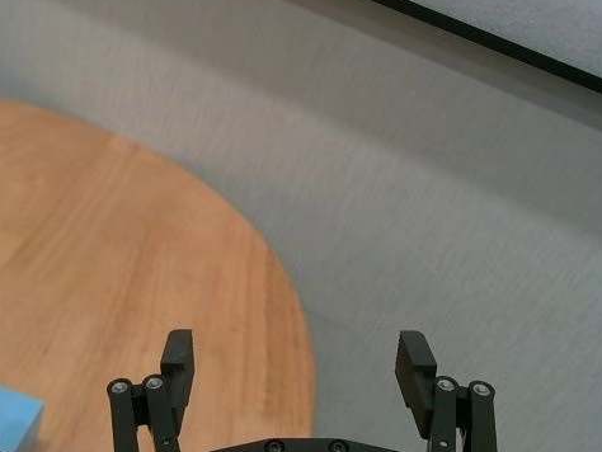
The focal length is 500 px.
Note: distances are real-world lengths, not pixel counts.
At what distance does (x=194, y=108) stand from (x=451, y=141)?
27.5 centimetres

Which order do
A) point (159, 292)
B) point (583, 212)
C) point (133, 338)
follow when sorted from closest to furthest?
point (133, 338) < point (159, 292) < point (583, 212)

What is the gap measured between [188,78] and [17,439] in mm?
412

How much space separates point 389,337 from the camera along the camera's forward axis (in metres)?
0.621

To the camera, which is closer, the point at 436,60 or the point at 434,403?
the point at 434,403

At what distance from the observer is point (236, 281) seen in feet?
1.404

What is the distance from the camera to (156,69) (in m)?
0.539

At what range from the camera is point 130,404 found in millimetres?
131

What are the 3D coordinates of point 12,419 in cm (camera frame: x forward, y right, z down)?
(22.2, -13.3, 9.0)

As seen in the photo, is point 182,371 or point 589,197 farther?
point 589,197

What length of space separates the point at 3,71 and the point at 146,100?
0.192 metres

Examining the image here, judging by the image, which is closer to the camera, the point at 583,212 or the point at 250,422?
the point at 250,422

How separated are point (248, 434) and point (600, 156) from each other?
0.413 meters

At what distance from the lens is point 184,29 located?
1.691ft

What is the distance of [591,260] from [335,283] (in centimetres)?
26.7

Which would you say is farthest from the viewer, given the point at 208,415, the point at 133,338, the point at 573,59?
the point at 573,59

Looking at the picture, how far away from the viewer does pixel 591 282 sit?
1.784 feet

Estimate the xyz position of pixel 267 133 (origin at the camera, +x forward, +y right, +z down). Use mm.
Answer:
(546, -37, -101)

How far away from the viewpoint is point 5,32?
55.4 cm

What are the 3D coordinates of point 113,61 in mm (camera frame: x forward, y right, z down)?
(545, -211, -186)

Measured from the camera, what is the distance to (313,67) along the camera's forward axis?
508 millimetres

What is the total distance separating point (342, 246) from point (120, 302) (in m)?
0.292

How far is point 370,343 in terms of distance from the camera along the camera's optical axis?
630 mm
